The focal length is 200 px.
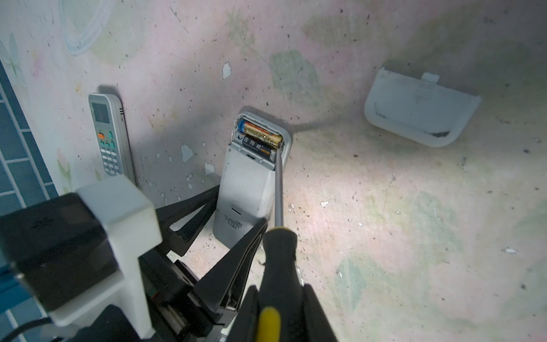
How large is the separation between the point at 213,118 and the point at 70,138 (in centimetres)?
34.8

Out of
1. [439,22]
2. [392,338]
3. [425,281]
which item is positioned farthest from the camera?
[392,338]

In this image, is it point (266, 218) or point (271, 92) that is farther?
point (266, 218)

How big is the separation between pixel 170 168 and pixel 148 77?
3.90 inches

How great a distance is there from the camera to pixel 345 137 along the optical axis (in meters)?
0.150

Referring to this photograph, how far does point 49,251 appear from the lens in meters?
0.074

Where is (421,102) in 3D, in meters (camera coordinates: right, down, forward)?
(0.085, -0.036, 0.117)

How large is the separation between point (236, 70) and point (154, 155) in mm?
163

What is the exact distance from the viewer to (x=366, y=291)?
0.171 meters

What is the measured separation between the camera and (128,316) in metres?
0.122

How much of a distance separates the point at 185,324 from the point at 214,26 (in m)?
0.215

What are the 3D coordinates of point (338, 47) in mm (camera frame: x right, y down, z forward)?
(44, -77, 140)

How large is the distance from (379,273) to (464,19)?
0.529 ft

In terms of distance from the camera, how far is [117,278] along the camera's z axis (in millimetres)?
98

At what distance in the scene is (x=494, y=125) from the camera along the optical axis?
111 mm

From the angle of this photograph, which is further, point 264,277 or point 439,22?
point 439,22

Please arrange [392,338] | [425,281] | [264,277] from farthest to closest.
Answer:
[392,338] → [425,281] → [264,277]

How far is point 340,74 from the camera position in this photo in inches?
5.62

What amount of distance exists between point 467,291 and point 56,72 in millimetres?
568

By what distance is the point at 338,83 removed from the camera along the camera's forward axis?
0.145 meters

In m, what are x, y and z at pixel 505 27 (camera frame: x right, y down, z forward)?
(0.115, -0.067, 0.102)

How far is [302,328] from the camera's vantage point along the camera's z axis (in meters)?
0.068

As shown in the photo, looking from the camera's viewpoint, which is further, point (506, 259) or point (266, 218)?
point (266, 218)
